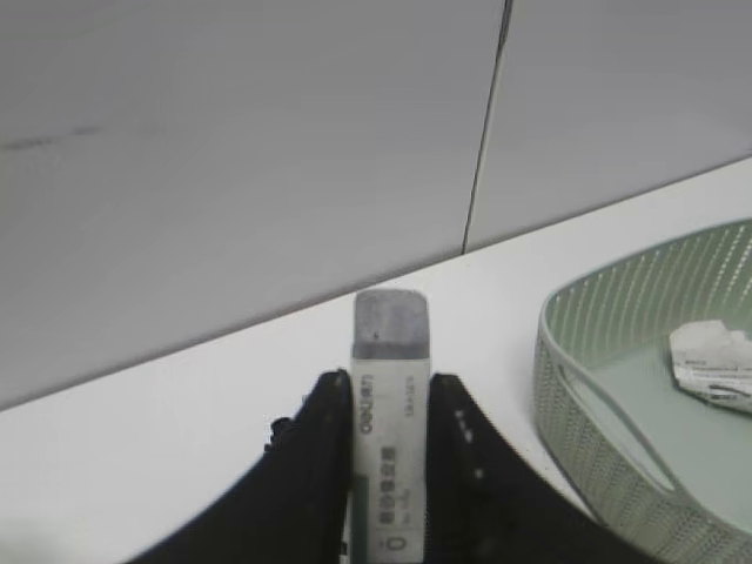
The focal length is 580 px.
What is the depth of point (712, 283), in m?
0.37
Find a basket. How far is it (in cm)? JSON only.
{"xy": [588, 411], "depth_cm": 26.4}
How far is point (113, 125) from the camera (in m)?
0.28
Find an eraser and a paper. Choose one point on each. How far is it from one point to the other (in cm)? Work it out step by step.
Eraser: at (389, 351), depth ≈ 10.5 cm
Paper: at (711, 363), depth ≈ 33.8 cm
Offset in the image plane ≈ 19.7 cm
Depth offset = 33.8 - 10.5 = 23.3 cm
Total distance = sqrt(offset in the image plane^2 + depth offset^2) = sqrt(19.7^2 + 23.3^2) = 30.5 cm
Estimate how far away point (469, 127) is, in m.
0.40
